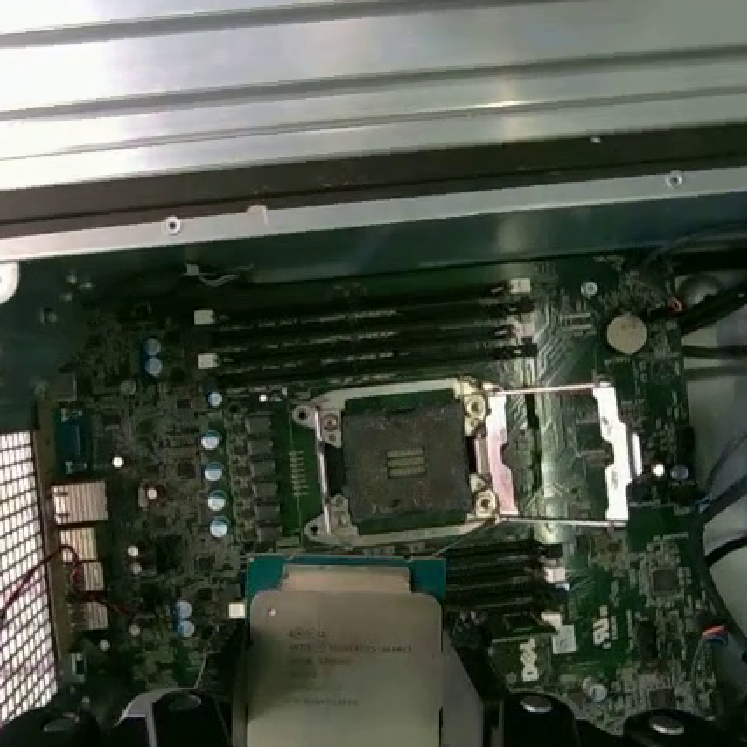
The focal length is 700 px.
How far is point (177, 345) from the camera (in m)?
0.333
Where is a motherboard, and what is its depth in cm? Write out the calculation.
Location: (478, 415)
Opposite edges: (49, 518), (695, 489)
Apparent span = √((695 - 49)² + (518 - 489)²) = 647 px
Real span ≈ 30.6 cm
Distance from the camera = focal length · real span / apparent span = 700 · 30.6 / 647 = 33.1 cm
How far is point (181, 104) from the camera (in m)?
0.354
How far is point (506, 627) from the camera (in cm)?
32.5
